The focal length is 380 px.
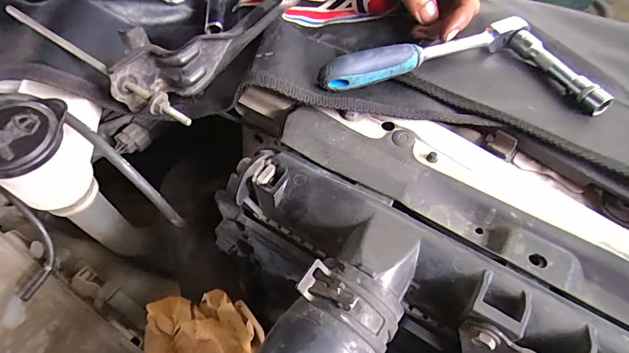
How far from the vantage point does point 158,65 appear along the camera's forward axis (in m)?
0.28

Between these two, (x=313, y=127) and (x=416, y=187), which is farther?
(x=313, y=127)

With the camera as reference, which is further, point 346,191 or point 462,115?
point 462,115

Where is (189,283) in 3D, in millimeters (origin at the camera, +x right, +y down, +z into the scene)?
(-114, 98, 352)

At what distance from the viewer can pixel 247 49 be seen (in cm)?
30.2

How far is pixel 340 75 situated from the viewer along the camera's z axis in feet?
0.90

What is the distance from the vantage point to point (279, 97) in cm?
29.3

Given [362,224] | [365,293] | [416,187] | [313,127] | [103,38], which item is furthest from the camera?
[103,38]

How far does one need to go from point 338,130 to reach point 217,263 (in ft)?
0.59

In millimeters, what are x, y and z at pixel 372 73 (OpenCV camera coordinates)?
(42, -76, 281)

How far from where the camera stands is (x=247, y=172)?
0.792 ft

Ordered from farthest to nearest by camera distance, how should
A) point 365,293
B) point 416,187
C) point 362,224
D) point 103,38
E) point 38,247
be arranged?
point 38,247 → point 103,38 → point 416,187 → point 362,224 → point 365,293

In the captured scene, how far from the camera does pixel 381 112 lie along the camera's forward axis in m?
0.27

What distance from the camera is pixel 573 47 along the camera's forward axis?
0.34m

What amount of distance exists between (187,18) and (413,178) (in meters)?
0.25

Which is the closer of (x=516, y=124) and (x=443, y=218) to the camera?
(x=443, y=218)

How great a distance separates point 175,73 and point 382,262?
0.20m

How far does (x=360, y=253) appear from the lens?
0.20m

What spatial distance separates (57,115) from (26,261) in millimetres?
273

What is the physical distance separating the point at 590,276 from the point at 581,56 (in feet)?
0.70

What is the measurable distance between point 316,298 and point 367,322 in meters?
0.03

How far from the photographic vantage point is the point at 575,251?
0.721 ft

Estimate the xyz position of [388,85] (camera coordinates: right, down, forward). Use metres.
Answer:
(0.058, -0.071, 0.299)
